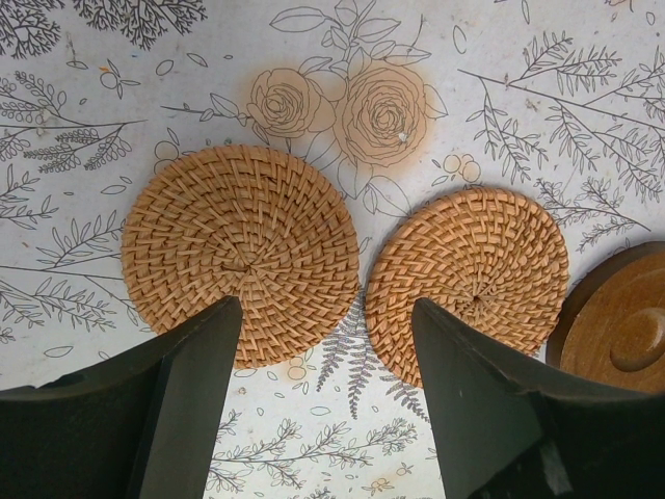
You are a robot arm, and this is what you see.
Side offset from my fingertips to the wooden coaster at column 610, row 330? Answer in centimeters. 15.3 cm right, more or less.
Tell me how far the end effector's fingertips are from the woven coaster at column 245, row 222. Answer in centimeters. About 4.7 cm from the woven coaster at column 245, row 222.
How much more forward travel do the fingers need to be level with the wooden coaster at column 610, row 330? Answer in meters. Around 0.026 m forward.
